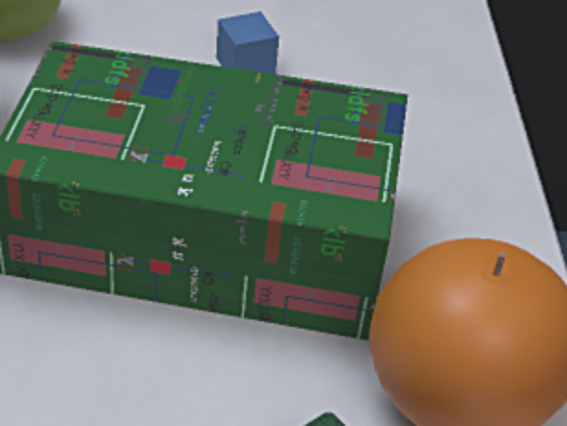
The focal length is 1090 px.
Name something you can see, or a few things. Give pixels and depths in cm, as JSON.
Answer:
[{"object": "box", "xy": [199, 188], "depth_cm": 45.0}, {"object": "cube", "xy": [246, 43], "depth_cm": 59.3}]

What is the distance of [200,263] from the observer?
46.4cm

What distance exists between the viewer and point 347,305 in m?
0.467

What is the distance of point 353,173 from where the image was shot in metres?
0.465

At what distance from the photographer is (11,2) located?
1.912 ft
